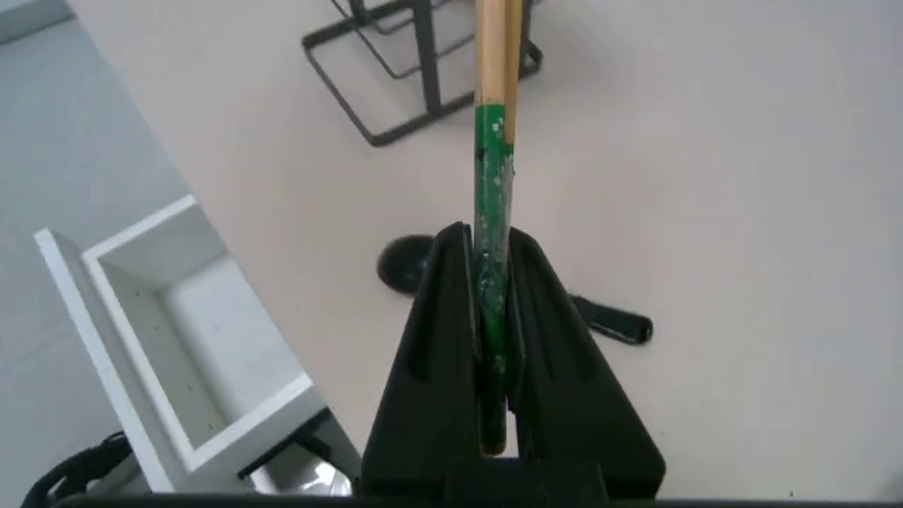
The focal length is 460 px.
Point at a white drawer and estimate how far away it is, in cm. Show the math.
Pixel: (208, 385)
Endpoints: (134, 225), (245, 464)
Size in pixels = √((245 - 134)² + (464 - 225)²) = 264 px
True size ≈ 34.4 cm
Depth = focal length × true size / size in pixels = 460 × 34.4 / 264 = 59.9 cm
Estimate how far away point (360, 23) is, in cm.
40.9
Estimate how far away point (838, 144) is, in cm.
43.4
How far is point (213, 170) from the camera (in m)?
0.335
